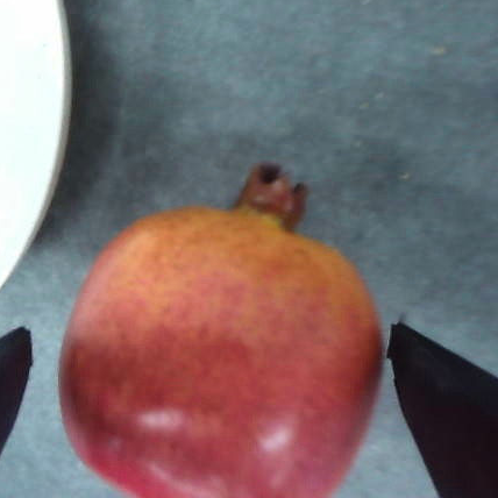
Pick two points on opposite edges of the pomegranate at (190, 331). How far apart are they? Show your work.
True size ~ 6.6 cm
Endpoints: (66, 331), (381, 331)
Size in the image = 381 - 66 = 315 px
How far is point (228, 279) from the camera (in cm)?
10.1
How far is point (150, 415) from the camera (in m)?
0.093
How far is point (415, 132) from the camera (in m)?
0.149
